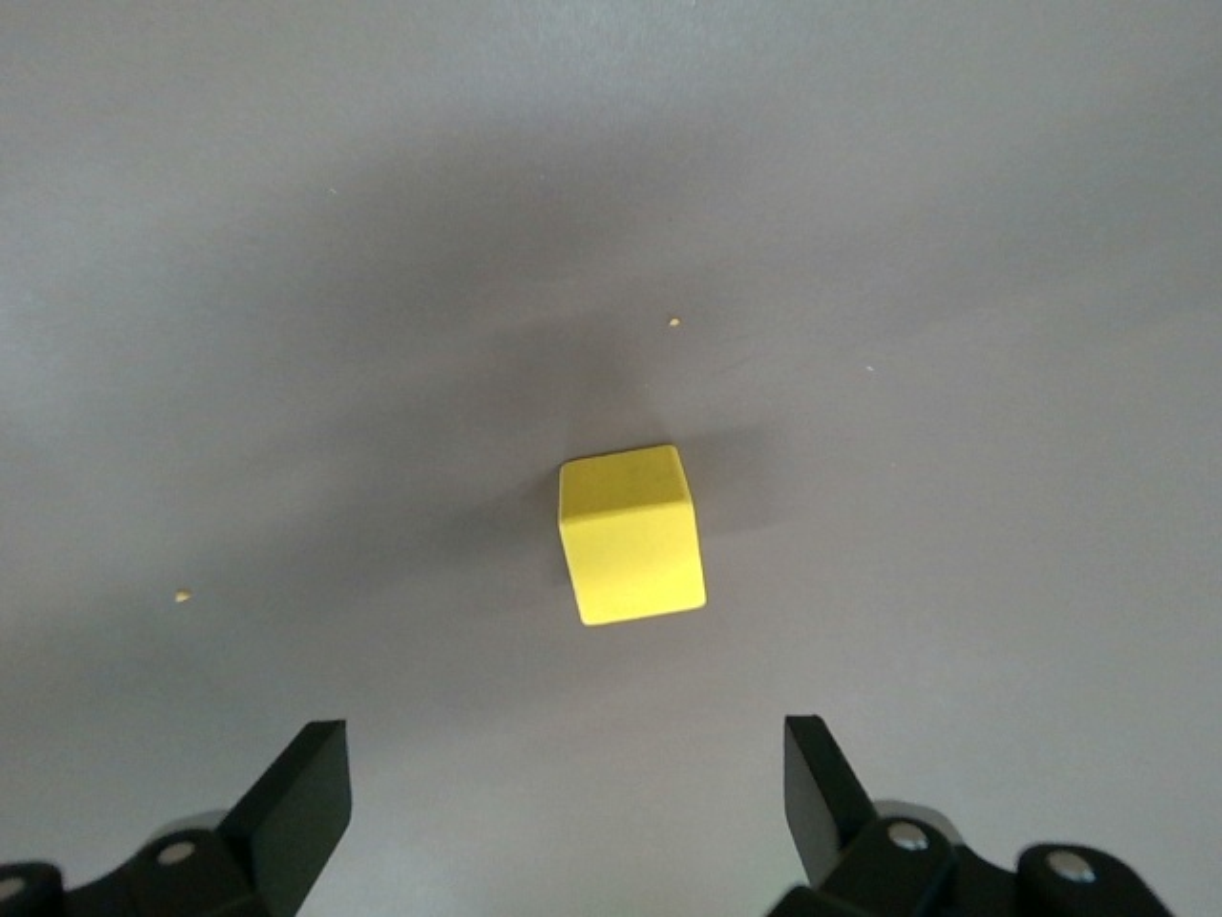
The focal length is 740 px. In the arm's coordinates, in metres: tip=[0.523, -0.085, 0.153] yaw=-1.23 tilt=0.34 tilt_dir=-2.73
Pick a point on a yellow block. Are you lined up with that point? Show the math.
Yellow block: pixel (631, 535)
Where the gripper would land: (574, 438)
Gap right in the image ~ 0.021 m
Gap up in the image ~ -0.017 m
Image right, in the arm's axes = (cos(yaw), sin(yaw)) = (cos(-1.23), sin(-1.23)) = (0.334, -0.942)
Image up, in the arm's axes = (-sin(yaw), cos(yaw)) = (0.942, 0.334)
Move = gap right * image right + gap up * image up = 0.021 * (0.334, -0.942) + (-0.017) * (0.942, 0.334) = (-0.009, -0.025) m
New position = tip + move = (0.523, -0.085) + (-0.009, -0.025) = (0.514, -0.110) m
Length of the move = sqrt((-0.009)**2 + (-0.025)**2) = 0.027 m
Lined up (within 0.02 m)? 0.027 >= 0.02, so no
